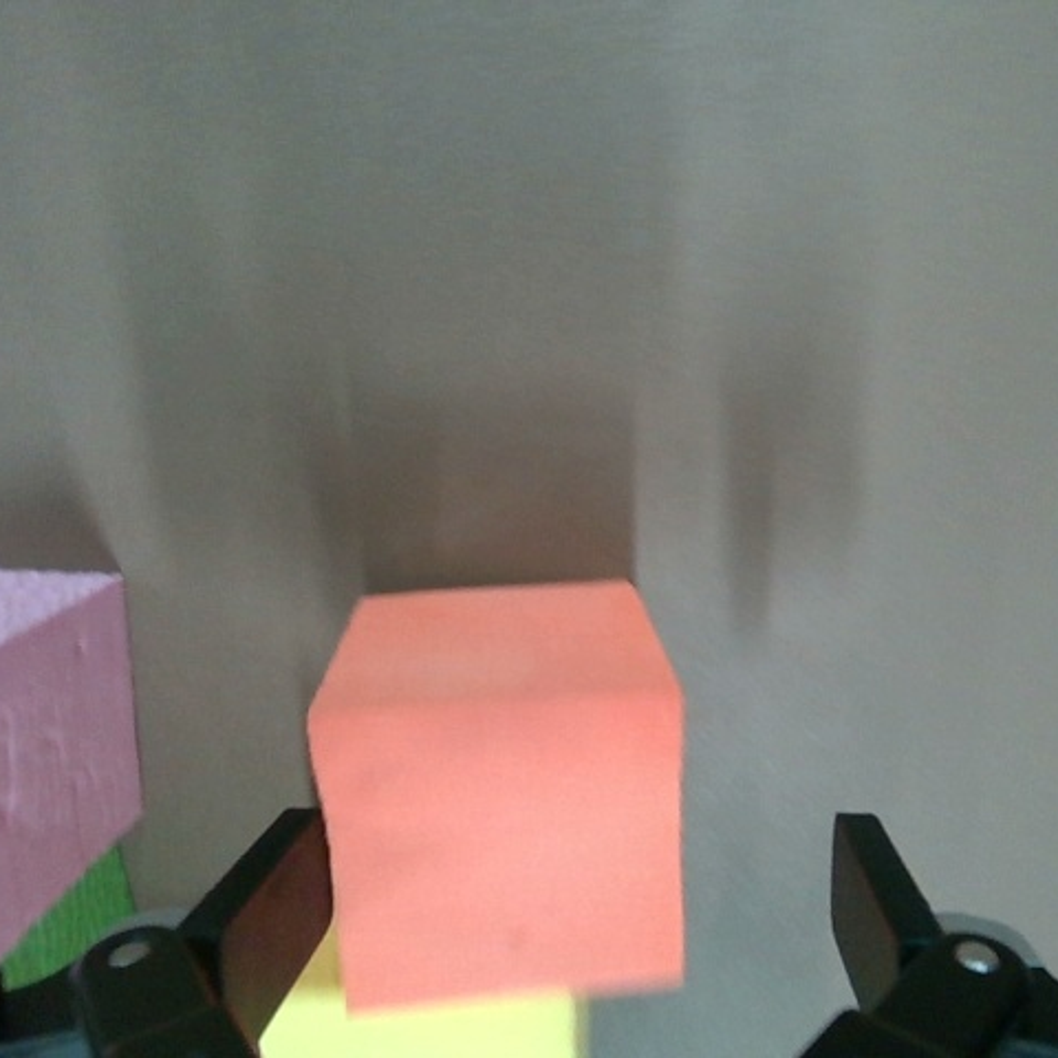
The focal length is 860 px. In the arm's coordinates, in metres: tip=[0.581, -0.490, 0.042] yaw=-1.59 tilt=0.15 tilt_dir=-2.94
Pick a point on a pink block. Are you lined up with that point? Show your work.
Pink block: pixel (20, 752)
Spot straight below the gripper: (581, 861)
Offset right in the picture ≈ -0.109 m
Offset up in the picture ≈ 0.021 m
Picture right, in the arm's axes = (cos(yaw), sin(yaw)) = (cos(-1.59), sin(-1.59)) = (-0.019, -1.000)
Picture up, in the arm's axes = (-sin(yaw), cos(yaw)) = (1.000, -0.019)
Move = offset right × picture right + offset up × picture up = -0.109 × (-0.019, -1.000) + 0.021 × (1.000, -0.019) = (0.023, 0.109) m
Goal = tip + move = (0.581, -0.490) + (0.023, 0.109) = (0.604, -0.381) m
Distance to move = √(0.023² + 0.109²) = 0.111 m
Lined up (within 0.02 m)? 0.111 ≥ 0.02, so no
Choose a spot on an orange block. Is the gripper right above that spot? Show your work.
Orange block: pixel (499, 787)
Spot straight below the gripper: (581, 861)
Offset right in the picture ≈ -0.012 m
Offset up in the picture ≈ 0.027 m
Picture right, in the arm's axes = (cos(yaw), sin(yaw)) = (cos(-1.59), sin(-1.59)) = (-0.019, -1.000)
Picture up, in the arm's axes = (-sin(yaw), cos(yaw)) = (1.000, -0.019)
Move = offset right × picture right + offset up × picture up = -0.012 × (-0.019, -1.000) + 0.027 × (1.000, -0.019) = (0.027, 0.011) m
Goal = tip + move = (0.581, -0.490) + (0.027, 0.011) = (0.608, -0.479) m
Distance to move = √(0.027² + 0.011²) = 0.029 m
Lined up (within 0.02 m)? 0.029 ≥ 0.02, so no
